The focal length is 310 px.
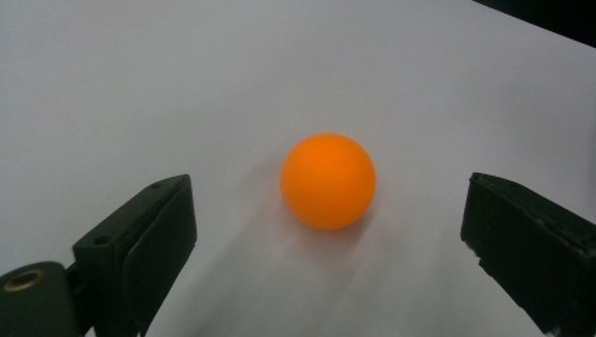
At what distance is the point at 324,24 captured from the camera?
245 millimetres

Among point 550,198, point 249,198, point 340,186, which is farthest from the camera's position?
point 550,198

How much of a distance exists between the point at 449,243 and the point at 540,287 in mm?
85

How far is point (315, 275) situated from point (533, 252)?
8.0cm

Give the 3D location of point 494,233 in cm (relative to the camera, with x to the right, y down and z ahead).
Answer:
(4.8, 1.6, 7.3)

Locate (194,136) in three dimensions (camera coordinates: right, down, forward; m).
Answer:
(-0.055, -0.017, 0.161)

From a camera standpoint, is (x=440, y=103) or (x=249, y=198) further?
(x=440, y=103)

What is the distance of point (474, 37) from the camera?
10.40 inches

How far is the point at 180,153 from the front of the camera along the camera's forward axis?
0.503 ft

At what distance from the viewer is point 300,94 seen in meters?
0.191

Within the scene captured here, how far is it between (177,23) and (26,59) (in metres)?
0.094

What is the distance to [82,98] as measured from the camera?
0.166 meters

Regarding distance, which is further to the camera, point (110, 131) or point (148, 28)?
point (148, 28)

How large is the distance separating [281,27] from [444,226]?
7.20 inches

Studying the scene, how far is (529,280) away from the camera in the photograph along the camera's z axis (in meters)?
0.063

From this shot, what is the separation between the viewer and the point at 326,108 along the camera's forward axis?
0.187 metres

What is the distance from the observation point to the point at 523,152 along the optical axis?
186 mm

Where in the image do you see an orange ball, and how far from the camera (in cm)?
(328, 180), 11.3 cm
